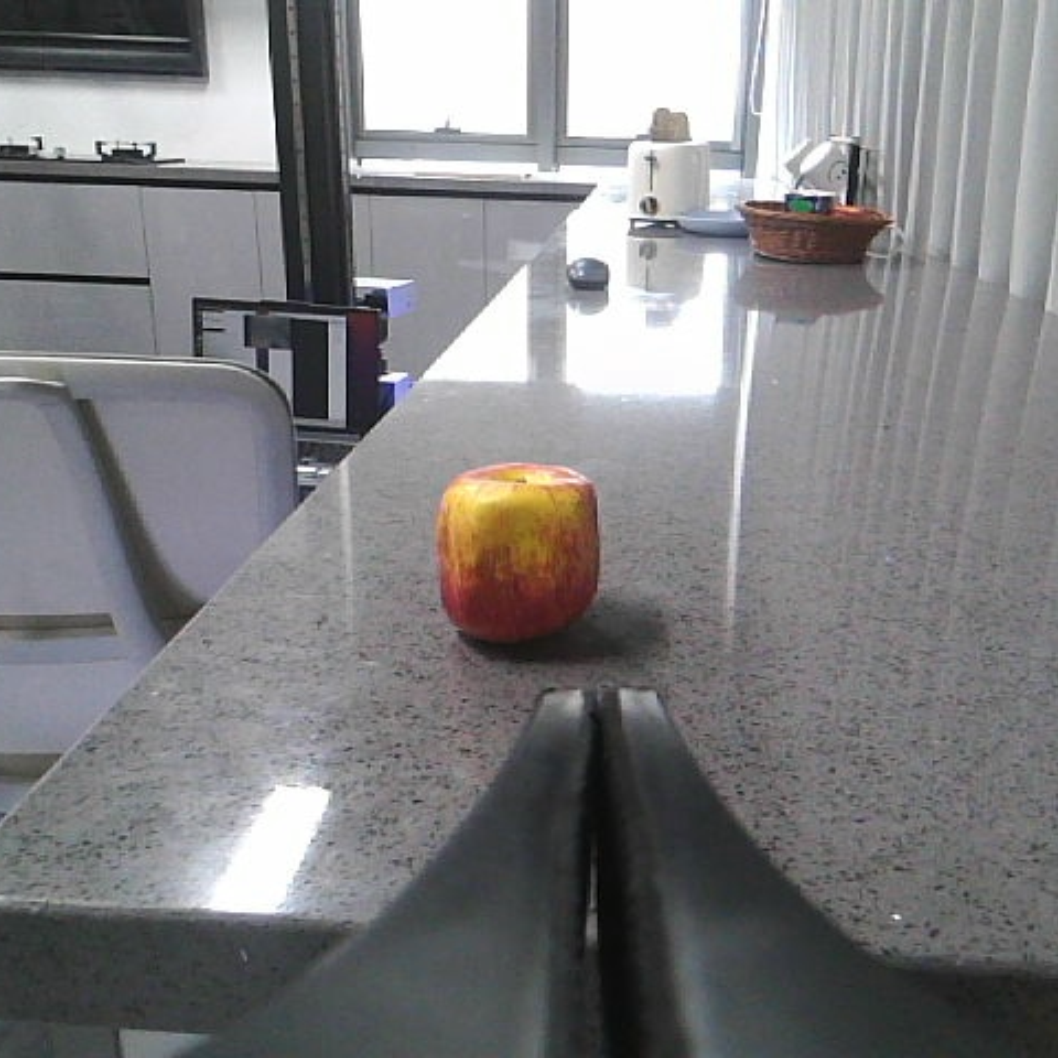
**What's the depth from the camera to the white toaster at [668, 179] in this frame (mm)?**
2172 mm

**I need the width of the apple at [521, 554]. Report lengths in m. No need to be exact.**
0.06 m

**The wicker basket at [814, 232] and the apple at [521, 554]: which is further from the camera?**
The wicker basket

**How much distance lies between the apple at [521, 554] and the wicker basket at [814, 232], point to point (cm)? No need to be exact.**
137 cm

